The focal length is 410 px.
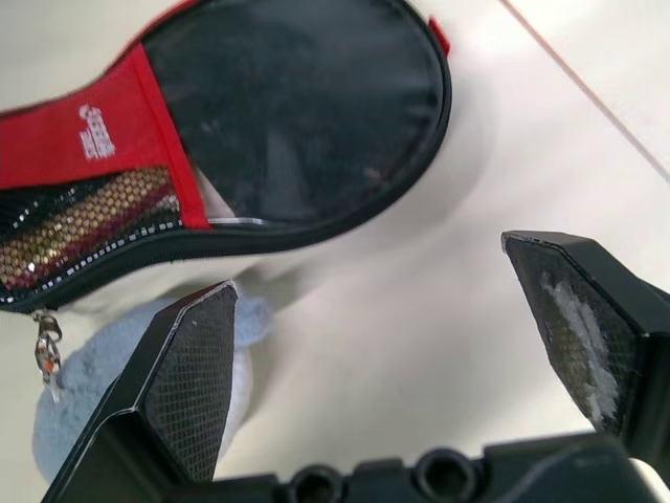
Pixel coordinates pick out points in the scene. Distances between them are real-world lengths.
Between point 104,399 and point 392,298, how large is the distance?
15.6 cm

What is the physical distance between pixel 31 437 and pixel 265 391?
95mm

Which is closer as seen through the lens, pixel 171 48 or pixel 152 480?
pixel 152 480

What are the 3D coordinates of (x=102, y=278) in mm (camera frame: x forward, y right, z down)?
(196, -109, 13)

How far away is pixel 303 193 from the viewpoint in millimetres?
208

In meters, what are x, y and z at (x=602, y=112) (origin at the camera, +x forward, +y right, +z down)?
(0.248, 0.165, -0.084)

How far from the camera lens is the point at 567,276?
0.243ft

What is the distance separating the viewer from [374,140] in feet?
0.717

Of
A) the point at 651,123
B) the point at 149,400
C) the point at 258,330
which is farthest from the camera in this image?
the point at 651,123

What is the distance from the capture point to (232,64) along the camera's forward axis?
22.7 centimetres

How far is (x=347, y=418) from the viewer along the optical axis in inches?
7.41

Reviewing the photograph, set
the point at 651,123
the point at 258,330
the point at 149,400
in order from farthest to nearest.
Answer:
the point at 651,123
the point at 258,330
the point at 149,400

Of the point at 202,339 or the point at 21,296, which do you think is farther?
the point at 21,296

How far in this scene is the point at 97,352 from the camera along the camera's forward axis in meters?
0.178

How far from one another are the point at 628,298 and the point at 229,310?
79mm

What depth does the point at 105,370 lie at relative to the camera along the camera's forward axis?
6.87 inches

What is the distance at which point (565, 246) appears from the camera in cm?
7.5

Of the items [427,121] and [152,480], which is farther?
[427,121]

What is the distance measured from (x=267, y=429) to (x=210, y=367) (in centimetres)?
11.5

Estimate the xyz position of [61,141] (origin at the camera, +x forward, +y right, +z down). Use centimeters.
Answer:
(20.7, -13.6, -5.5)

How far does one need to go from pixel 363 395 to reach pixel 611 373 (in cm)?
13.8

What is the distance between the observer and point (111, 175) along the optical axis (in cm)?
20.3

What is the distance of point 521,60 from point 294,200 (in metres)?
0.173
